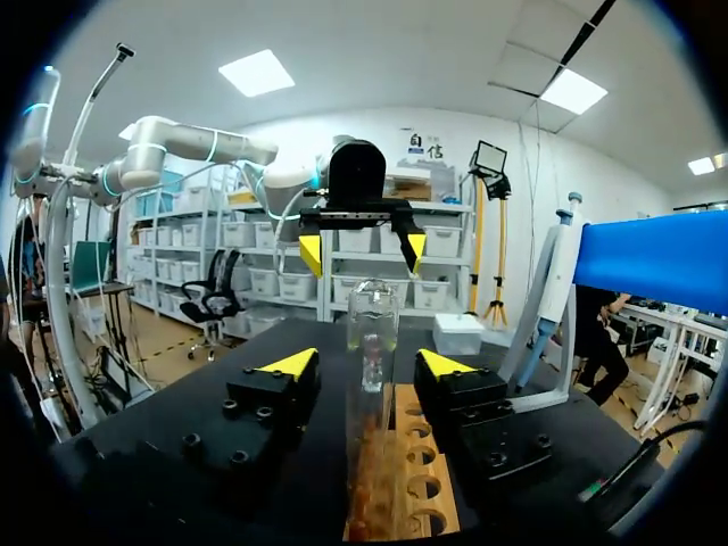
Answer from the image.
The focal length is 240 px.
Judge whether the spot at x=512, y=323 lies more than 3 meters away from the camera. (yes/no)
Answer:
No
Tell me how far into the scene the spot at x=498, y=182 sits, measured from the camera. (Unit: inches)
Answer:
67.4 inches from the camera.
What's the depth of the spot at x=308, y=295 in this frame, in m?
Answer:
That's 1.955 meters.
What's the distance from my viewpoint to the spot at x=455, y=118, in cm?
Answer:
Close to 217.4 centimeters.
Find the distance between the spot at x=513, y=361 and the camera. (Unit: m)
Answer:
The spot at x=513, y=361 sits about 0.259 meters away.
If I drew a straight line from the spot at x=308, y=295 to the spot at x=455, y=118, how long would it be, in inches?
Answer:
Around 93.9 inches, point to point.
